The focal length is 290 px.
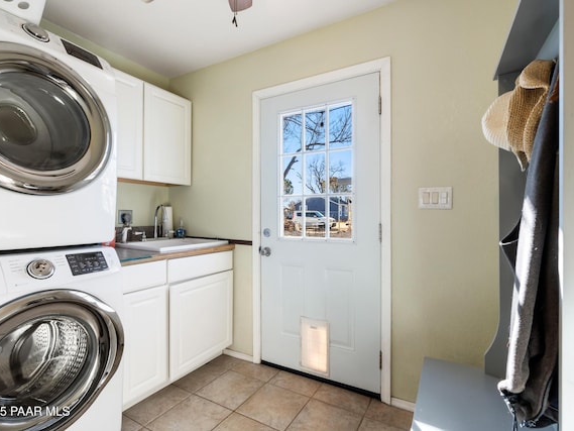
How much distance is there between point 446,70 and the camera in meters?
1.56

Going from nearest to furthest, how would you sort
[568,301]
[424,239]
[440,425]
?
[568,301] < [440,425] < [424,239]

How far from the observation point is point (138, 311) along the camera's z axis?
5.34 feet

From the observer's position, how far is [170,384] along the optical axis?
195 cm

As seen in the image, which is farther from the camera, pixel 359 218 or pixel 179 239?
pixel 179 239

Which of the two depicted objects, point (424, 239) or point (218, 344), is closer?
point (424, 239)

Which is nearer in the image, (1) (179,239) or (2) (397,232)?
(2) (397,232)

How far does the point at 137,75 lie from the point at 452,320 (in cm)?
290

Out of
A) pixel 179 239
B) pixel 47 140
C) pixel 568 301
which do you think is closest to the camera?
pixel 568 301

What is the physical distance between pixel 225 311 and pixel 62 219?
4.38 feet

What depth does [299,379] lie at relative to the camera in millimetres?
1981

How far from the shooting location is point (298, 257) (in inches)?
79.2

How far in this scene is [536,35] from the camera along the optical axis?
0.93m

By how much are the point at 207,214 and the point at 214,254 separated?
0.45m

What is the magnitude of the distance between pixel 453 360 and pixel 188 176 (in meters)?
2.31

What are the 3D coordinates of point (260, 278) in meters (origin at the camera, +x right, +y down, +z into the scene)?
(-0.20, 0.47, 2.18)

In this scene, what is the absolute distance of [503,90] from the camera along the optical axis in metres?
1.16

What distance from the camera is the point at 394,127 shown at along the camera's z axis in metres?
1.69

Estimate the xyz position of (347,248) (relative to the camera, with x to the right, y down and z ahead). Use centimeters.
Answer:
(39, 21, 184)

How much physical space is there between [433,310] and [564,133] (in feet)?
4.30

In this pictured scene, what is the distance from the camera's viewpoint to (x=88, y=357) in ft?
4.02

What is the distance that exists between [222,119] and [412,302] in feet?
6.34

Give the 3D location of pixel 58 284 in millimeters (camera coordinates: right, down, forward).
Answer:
(-858, 257, 1091)
